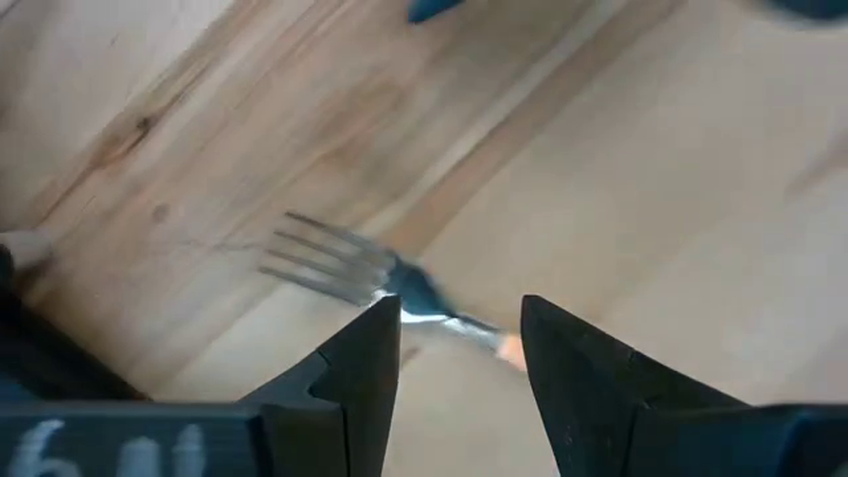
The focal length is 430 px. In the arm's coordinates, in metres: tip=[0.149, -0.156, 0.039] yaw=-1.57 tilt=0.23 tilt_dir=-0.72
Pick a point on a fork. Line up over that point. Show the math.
Fork: pixel (366, 273)
Going straight down, the gripper lands at: (433, 270)
Error right in the picture ~ -0.025 m
Error up in the picture ~ 0.000 m
Picture right, in the arm's axes = (cos(yaw), sin(yaw)) = (cos(-1.57), sin(-1.57)) = (0.001, -1.000)
Picture up, in the arm's axes = (-sin(yaw), cos(yaw)) = (1.000, 0.001)
Move = error right * picture right + error up * picture up = -0.025 * (0.001, -1.000) + 0.000 * (1.000, 0.001) = (0.000, 0.025) m
Target = tip + move = (0.149, -0.156) + (0.000, 0.025) = (0.149, -0.131) m
Length of the move = sqrt(0.000**2 + 0.025**2) = 0.025 m
Lined up before moving (within 0.02 m)? 0.025 >= 0.02, so no
